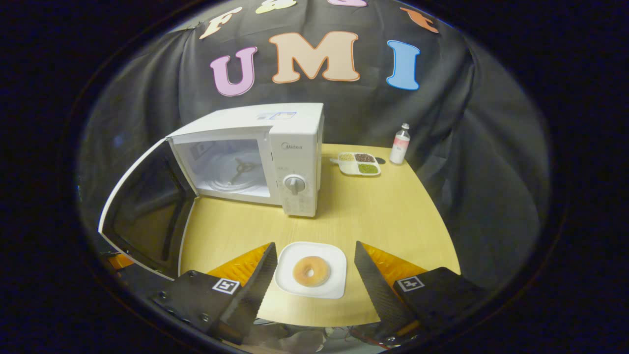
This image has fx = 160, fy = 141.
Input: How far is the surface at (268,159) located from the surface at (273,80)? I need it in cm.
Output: 49.4
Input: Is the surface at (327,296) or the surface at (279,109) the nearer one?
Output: surface at (327,296)
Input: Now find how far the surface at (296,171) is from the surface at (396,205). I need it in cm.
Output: 31.8
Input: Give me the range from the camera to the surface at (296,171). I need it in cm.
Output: 29.1
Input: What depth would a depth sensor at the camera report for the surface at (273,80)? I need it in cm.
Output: 52.1
